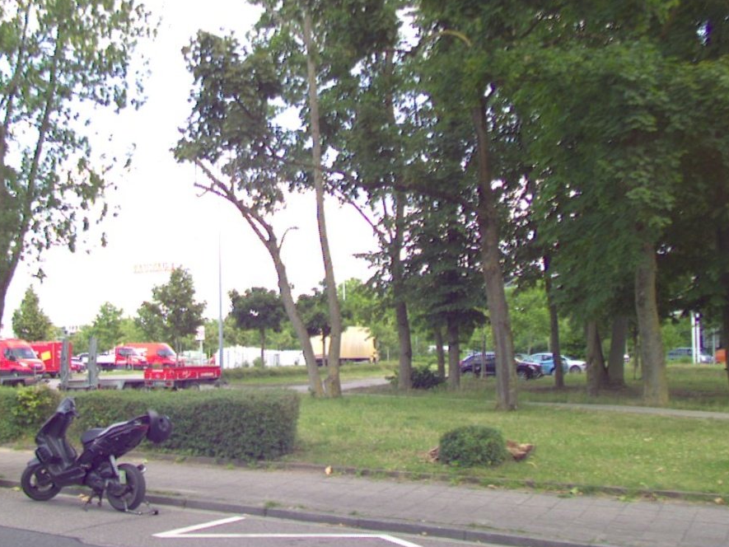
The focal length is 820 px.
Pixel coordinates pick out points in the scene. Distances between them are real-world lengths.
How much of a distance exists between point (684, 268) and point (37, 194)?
55.6 ft

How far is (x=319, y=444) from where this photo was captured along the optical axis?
12465 mm

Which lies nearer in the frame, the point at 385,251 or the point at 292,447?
the point at 292,447

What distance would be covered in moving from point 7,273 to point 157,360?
2051 inches

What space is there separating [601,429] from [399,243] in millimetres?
14988

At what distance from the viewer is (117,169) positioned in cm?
2790

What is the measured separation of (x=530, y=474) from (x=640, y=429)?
613 cm

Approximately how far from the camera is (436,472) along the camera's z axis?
9818 mm

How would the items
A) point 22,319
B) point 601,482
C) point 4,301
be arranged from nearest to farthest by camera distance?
point 601,482, point 4,301, point 22,319

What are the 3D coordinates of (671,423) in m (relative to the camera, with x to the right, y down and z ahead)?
(5.29, 2.59, 15.70)

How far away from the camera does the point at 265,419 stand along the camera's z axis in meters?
10.6

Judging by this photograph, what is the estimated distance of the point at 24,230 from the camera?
23.7 m

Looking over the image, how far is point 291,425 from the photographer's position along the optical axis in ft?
35.4

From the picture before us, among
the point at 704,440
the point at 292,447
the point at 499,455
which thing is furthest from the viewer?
the point at 704,440

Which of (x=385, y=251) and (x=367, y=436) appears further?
(x=385, y=251)

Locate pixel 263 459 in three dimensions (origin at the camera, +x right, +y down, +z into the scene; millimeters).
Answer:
(-1342, 2404, 10795)

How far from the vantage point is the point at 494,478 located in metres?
9.49

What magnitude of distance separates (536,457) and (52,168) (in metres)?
21.6

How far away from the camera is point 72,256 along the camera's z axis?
26.5m

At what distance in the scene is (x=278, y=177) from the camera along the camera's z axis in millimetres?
31037

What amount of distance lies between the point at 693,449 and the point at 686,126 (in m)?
5.24

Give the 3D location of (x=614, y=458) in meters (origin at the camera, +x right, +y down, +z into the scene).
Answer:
(2.98, 2.22, 10.74)

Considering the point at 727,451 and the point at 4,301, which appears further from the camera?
the point at 4,301
